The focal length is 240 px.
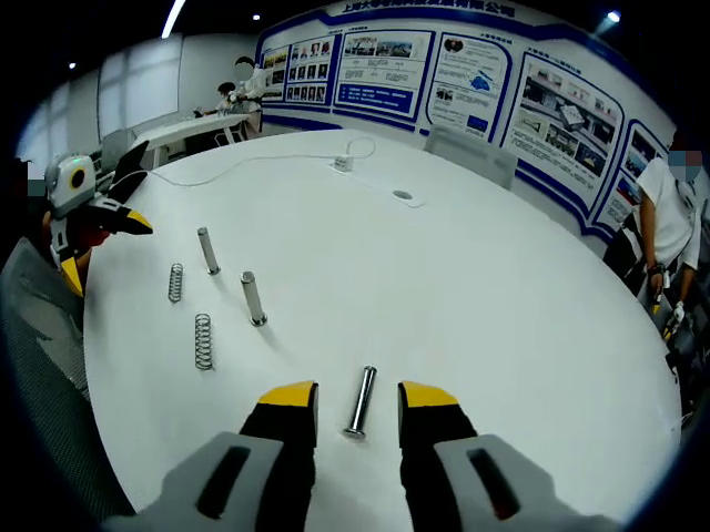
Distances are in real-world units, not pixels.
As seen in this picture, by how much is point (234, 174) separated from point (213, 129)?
179.1 cm

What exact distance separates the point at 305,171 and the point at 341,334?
425 mm

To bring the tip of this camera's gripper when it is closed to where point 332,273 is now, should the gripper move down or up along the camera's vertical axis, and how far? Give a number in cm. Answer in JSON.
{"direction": "up", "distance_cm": 6.2}

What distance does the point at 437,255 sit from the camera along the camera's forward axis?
1.065 feet

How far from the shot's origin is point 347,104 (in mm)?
2277

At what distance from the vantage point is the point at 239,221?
31.5 cm

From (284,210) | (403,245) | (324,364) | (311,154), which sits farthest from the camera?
(311,154)

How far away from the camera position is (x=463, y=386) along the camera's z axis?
181 mm

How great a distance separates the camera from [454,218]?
0.429 meters

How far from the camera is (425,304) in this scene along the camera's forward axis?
251 mm

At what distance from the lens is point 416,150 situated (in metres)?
0.902

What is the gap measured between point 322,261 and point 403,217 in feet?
0.599

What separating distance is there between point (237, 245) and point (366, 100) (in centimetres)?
264.5

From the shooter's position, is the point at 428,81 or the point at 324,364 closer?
the point at 324,364

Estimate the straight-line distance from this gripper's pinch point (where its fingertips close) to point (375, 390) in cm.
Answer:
5.7

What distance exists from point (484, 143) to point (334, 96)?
2392mm

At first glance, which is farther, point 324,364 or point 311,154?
point 311,154

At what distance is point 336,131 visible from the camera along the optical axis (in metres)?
0.972

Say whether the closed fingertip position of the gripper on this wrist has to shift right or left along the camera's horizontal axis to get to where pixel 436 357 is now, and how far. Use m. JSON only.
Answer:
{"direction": "right", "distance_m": 0.068}

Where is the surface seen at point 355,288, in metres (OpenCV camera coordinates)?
(-0.005, 0.016, 0.251)

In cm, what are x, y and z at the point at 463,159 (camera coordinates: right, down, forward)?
(45.7, -50.9, 87.6)

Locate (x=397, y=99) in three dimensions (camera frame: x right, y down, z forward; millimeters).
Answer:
(383, -1778, 1875)

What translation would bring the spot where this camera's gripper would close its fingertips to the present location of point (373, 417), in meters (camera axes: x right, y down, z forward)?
(0.006, 0.048, 0.029)

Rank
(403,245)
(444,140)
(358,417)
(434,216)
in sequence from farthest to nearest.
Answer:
1. (444,140)
2. (434,216)
3. (403,245)
4. (358,417)

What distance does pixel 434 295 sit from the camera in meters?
0.263

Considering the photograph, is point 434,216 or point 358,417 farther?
point 434,216

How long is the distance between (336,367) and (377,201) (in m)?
0.326
